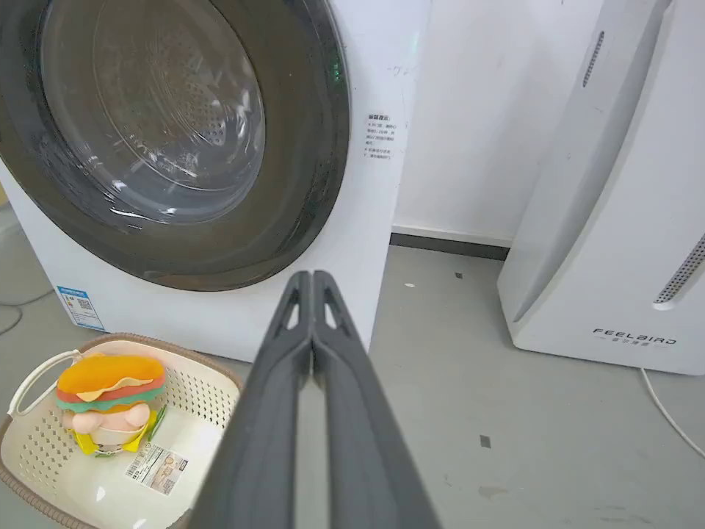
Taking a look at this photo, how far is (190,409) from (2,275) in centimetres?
72.6

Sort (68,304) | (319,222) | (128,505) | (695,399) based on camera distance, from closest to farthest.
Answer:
(319,222), (128,505), (68,304), (695,399)

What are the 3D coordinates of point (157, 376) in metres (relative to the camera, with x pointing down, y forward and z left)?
(0.169, 0.510, 0.292)

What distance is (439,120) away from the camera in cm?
84.6

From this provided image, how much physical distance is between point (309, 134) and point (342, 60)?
0.240ft

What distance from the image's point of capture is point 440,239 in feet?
3.356

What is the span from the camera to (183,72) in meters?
0.406

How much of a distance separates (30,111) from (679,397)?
3.843ft

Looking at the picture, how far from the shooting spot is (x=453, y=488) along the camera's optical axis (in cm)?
56.6

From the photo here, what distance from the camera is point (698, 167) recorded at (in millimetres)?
515

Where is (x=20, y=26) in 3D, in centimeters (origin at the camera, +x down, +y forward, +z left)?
(-27.4, 35.0, 37.8)

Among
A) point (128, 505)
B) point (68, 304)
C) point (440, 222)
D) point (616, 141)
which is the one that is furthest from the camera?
point (440, 222)

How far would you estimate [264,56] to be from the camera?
1.106 feet

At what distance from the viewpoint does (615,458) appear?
63.3 cm

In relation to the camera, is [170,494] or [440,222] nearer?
[170,494]

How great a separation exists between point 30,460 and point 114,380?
0.145m

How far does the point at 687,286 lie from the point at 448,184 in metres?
0.486

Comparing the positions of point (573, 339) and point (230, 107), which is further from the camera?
point (573, 339)

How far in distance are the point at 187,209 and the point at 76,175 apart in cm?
16.2

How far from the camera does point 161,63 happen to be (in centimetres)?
40.3

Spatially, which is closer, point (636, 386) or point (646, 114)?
point (646, 114)

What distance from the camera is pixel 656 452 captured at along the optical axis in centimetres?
64.5

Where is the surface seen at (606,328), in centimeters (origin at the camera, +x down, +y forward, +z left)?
(11.7, 71.4, -46.0)
